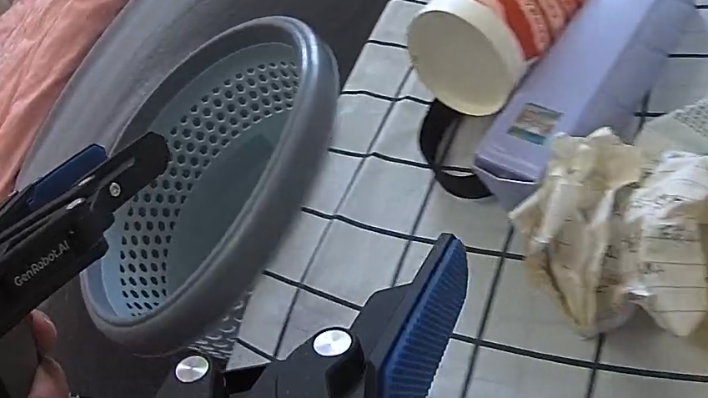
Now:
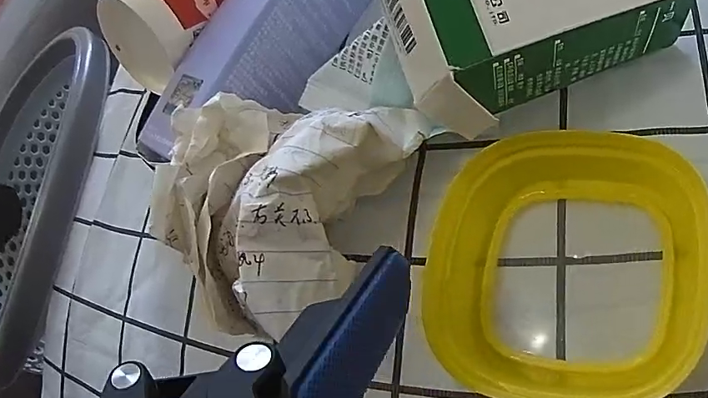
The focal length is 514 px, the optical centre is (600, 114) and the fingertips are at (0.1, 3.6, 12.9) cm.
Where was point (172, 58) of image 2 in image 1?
[511, 85]
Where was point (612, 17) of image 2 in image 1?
out of view
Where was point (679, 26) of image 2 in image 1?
out of view
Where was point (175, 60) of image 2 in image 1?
[513, 87]
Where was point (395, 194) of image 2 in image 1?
out of view
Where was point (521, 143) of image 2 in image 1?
out of view
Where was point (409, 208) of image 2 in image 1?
out of view
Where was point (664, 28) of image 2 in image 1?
out of view
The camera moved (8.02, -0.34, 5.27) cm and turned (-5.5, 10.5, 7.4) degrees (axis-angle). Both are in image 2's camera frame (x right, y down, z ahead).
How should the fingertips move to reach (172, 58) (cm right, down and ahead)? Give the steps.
Same point in image 1: (511, 85)
Lens distortion: too large to triangulate
Depth ≈ 13.5 cm
Right of the camera ≈ -15.3 cm
Down from the camera ≈ -2.0 cm
From the fingertips = (right, down, depth) - fingertips = (-15.3, -2.0, 13.5) - (0.1, 3.6, 12.9) = (-15.4, -5.6, 0.6) cm
Would the fingertips close on that exact spot? no
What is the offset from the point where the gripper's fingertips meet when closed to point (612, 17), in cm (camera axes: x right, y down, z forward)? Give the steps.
Same point in image 1: out of view, so can't triangulate
Depth ≈ 13.9 cm
Right of the camera = (x - centre x) · depth / focal length = (612 - 600) · 13.9 / 514 = 0.3 cm
Down from the camera = (y - centre y) · depth / focal length = (17 - 114) · 13.9 / 514 = -2.6 cm
From the fingertips = (right, down, depth) - fingertips = (0.3, -2.6, 13.9) - (0.1, 3.6, 12.9) = (0.2, -6.2, 1.0) cm
Would the fingertips close on that exact spot? no
